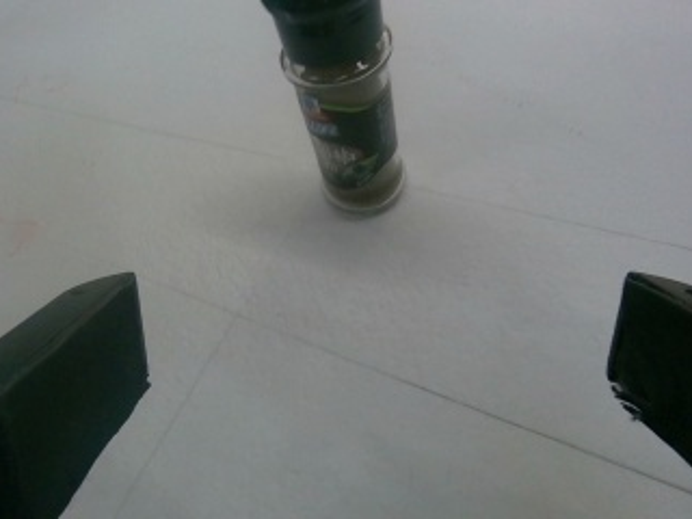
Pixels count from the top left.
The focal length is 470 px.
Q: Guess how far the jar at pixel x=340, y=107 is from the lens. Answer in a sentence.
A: That's 7 inches.
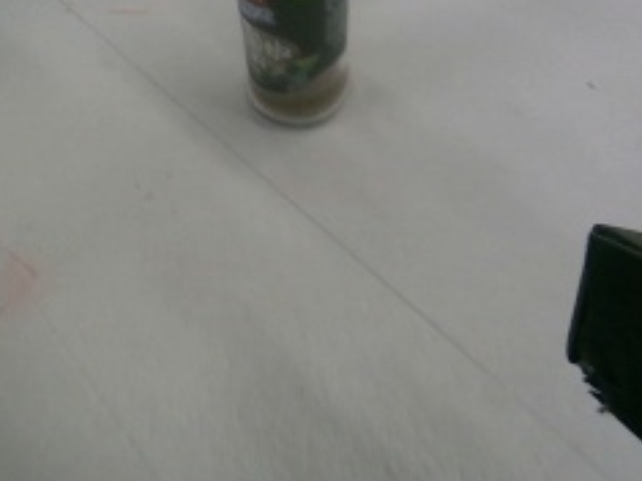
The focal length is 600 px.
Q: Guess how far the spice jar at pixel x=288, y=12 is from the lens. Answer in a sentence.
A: That's 7 inches.
